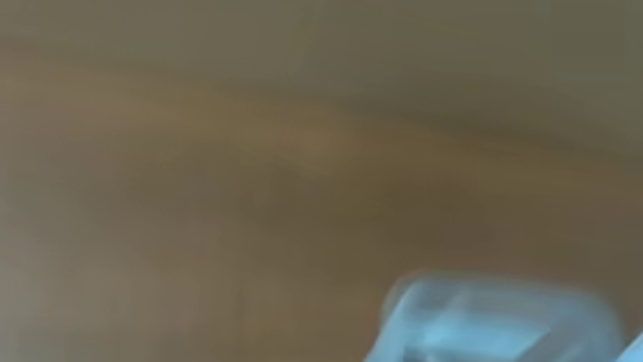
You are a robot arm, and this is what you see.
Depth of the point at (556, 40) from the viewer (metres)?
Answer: 0.503 metres
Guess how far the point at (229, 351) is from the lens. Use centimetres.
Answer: 45.4 centimetres
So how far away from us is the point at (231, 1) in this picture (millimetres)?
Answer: 489 millimetres
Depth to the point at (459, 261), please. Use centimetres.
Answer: 52.6 centimetres
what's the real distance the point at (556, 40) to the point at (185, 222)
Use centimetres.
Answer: 27.2 centimetres
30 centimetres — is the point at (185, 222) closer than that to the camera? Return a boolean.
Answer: false
